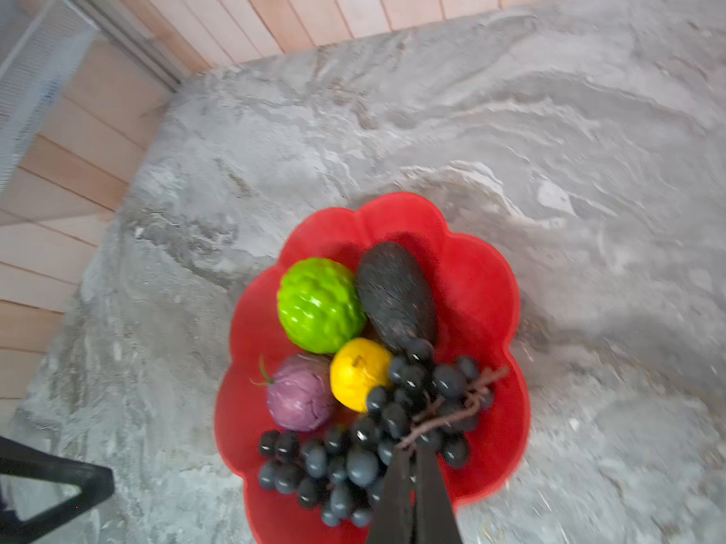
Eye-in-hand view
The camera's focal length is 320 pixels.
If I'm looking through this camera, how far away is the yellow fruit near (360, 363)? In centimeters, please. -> Approx. 22.1 centimeters.
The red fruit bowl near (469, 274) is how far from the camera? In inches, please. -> Approx. 9.4 inches.
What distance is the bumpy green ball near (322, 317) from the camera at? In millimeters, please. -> Approx. 237 millimeters.
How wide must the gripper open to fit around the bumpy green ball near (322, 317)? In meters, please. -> Approx. 0.059 meters.
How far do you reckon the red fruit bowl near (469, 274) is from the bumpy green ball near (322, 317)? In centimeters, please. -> Approx. 11.2 centimeters.
